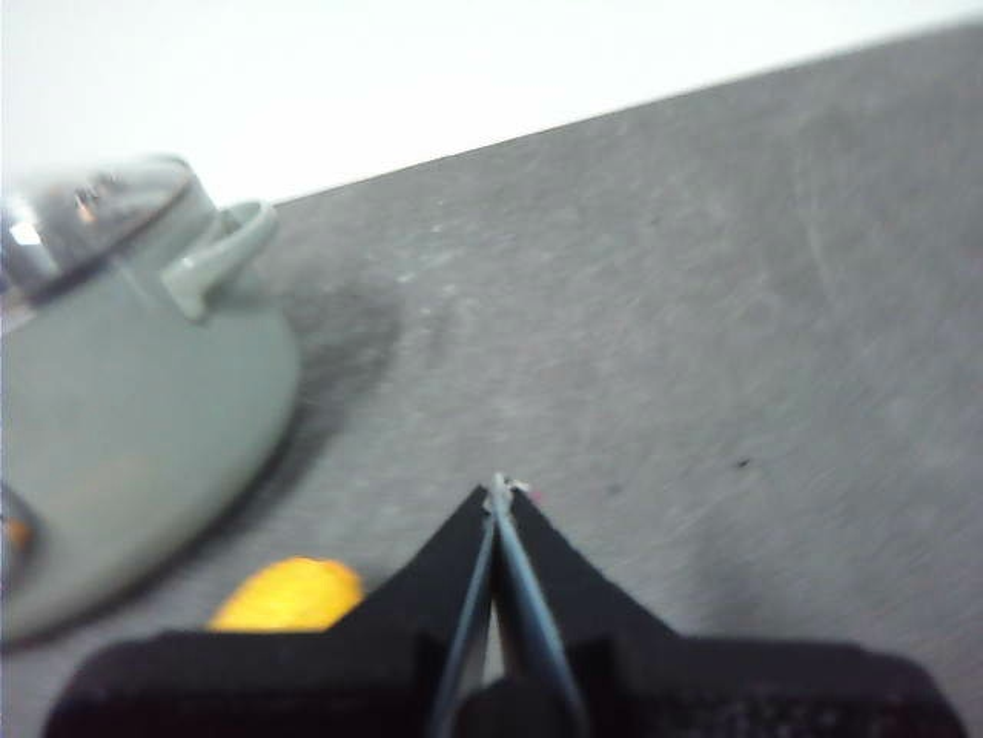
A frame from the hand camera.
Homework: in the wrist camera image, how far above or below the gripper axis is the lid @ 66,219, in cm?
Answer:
0.6 cm up.
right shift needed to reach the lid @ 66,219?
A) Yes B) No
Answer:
B
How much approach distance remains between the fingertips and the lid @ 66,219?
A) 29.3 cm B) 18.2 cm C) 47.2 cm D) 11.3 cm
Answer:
A
